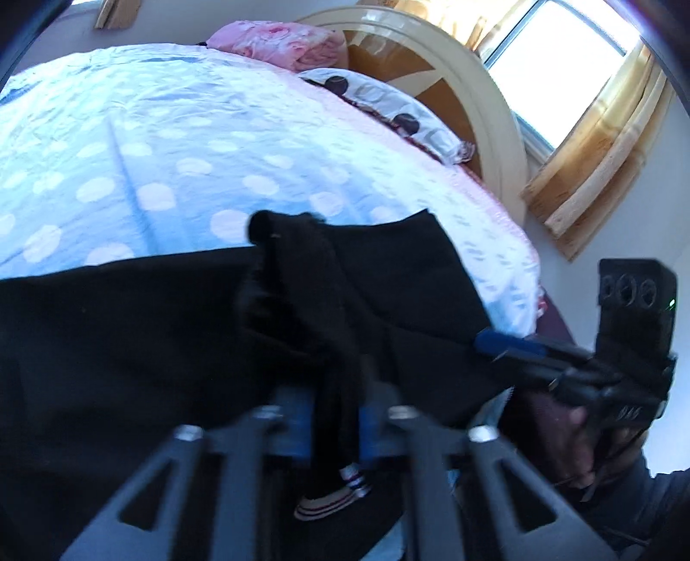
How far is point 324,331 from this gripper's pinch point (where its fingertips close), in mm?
38

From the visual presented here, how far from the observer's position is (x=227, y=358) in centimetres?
10.5

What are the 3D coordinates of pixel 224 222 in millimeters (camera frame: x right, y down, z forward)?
(-74, -48, 158)

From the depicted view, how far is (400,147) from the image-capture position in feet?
1.813

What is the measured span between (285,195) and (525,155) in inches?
39.88

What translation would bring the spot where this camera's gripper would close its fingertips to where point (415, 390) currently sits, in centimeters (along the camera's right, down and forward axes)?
(4.4, 1.8, 0.5)

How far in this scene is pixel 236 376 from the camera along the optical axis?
0.104m

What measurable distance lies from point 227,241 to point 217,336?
0.225 feet

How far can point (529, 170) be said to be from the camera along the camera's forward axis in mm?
743

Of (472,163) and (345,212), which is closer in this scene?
(345,212)

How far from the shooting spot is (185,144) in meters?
0.186

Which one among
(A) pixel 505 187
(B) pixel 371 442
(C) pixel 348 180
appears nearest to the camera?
(B) pixel 371 442

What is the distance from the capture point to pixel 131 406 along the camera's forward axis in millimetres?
75

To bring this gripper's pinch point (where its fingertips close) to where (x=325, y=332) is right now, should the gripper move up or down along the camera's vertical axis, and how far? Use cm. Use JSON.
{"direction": "up", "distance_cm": 2.1}

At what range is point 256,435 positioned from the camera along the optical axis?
65mm

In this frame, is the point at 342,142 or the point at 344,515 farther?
the point at 342,142

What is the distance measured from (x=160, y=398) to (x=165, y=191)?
0.137 metres

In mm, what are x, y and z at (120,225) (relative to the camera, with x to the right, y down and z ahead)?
(-131, -42, 115)

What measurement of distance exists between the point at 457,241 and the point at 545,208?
0.848m

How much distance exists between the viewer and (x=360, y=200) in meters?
0.244

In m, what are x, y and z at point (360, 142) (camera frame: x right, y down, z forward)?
(0.041, -0.265, 0.403)

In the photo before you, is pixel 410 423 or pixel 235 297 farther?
pixel 235 297

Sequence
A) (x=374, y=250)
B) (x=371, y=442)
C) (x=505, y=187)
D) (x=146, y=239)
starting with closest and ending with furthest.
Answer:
(x=371, y=442), (x=146, y=239), (x=374, y=250), (x=505, y=187)

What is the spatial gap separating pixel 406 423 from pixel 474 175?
0.968 m

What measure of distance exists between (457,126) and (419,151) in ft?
1.457

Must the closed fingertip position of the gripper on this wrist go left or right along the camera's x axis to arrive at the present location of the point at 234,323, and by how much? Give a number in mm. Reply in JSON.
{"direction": "left", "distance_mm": 46}

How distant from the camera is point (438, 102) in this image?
81.2 centimetres
